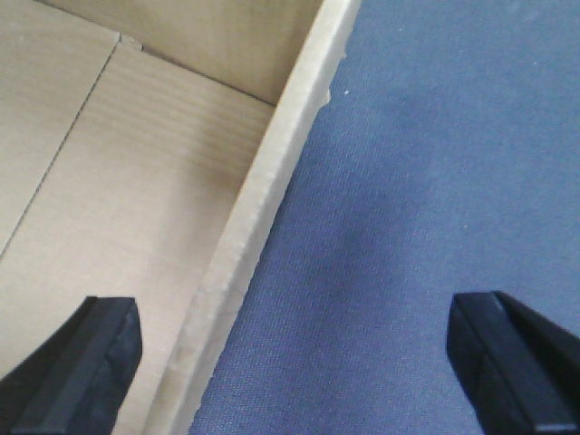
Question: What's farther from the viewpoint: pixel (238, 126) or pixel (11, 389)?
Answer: Pixel (238, 126).

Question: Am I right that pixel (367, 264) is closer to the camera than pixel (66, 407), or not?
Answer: No.

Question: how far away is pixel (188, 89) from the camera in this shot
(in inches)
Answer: 12.4 inches.

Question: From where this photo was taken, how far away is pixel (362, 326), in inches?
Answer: 12.5 inches.

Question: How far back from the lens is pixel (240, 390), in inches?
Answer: 12.0 inches.

